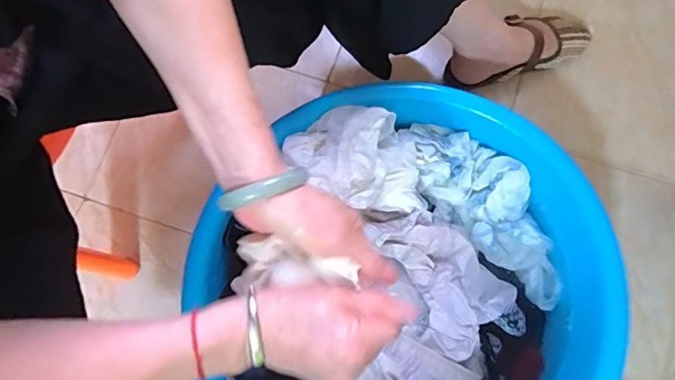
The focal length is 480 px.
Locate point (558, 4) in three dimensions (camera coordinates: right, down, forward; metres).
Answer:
(0.383, -0.322, 0.807)

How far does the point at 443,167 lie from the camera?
2.043 feet

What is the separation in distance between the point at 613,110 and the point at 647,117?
0.174ft

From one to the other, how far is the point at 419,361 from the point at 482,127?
0.302 meters

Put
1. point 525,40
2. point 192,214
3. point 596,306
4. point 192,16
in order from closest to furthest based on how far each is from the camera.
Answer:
1. point 192,16
2. point 596,306
3. point 525,40
4. point 192,214

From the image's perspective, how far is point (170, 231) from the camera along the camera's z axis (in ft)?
2.483

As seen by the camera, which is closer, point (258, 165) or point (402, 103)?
point (258, 165)

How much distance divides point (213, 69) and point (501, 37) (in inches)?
19.41

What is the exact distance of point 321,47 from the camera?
76.5cm

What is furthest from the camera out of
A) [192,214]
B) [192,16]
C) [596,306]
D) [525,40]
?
[192,214]

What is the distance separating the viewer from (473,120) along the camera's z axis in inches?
23.78

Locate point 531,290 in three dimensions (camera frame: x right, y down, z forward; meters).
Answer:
(0.256, 0.132, 0.628)

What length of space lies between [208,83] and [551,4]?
28.31 inches

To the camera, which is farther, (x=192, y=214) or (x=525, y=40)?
(x=192, y=214)

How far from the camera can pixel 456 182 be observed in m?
0.625

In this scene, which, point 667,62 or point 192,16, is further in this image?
point 667,62

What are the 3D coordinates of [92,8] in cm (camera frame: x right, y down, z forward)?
(-20.4, -15.1, 40.4)

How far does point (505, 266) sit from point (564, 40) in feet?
1.255

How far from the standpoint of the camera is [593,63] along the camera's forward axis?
774 mm

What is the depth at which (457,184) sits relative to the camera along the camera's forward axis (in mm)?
625

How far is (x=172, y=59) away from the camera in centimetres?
32.1

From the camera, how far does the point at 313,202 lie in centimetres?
34.0

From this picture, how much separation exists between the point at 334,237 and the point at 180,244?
0.482 m
